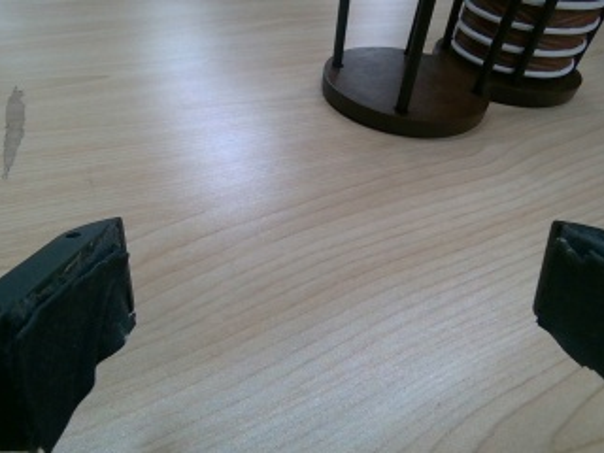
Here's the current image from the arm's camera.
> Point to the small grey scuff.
12,127
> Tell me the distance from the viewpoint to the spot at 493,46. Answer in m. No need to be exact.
It's roughly 0.24 metres from the lens.
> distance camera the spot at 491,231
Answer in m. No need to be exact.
Roughly 0.19 metres.
